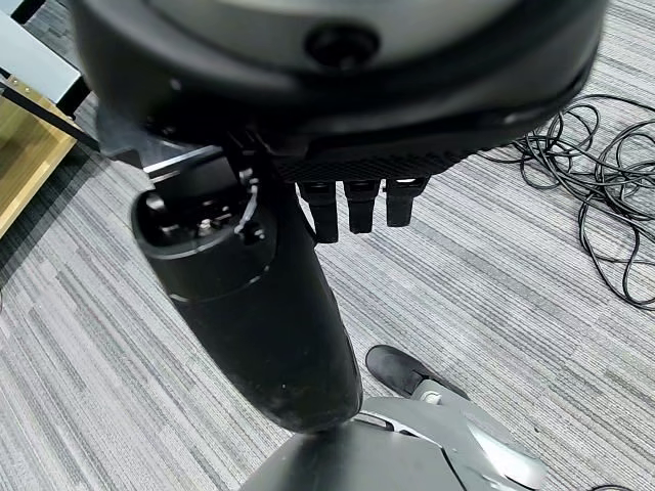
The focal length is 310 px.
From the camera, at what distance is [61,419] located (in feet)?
2.464

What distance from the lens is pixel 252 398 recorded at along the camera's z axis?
9.3cm

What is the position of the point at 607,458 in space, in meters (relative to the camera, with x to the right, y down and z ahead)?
(0.449, 0.327, 0.486)

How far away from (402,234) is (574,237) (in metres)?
0.308

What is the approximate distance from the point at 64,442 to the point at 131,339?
290 millimetres

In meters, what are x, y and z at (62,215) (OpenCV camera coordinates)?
(-0.822, -0.123, 0.959)

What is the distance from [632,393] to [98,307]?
114.4cm

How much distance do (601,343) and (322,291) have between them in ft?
2.157

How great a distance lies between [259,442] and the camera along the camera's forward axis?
23.73 inches

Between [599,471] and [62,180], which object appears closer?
[599,471]

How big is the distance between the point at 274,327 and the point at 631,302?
2.305 feet

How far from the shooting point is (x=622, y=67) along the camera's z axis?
0.613m

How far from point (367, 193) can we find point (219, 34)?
0.072 m

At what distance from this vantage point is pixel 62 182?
1002 millimetres

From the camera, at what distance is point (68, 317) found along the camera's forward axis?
0.838 m

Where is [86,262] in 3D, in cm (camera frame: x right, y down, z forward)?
(-67.8, 2.1, 87.0)

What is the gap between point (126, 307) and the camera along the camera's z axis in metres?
0.780

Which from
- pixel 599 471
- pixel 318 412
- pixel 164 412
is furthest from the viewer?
pixel 164 412

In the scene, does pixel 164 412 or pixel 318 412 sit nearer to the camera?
pixel 318 412

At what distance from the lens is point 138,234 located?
62mm

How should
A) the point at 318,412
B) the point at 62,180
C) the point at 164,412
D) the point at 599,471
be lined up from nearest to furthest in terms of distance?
the point at 318,412
the point at 599,471
the point at 164,412
the point at 62,180

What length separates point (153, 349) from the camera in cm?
72.3

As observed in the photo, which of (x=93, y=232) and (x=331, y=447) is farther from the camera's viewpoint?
(x=93, y=232)
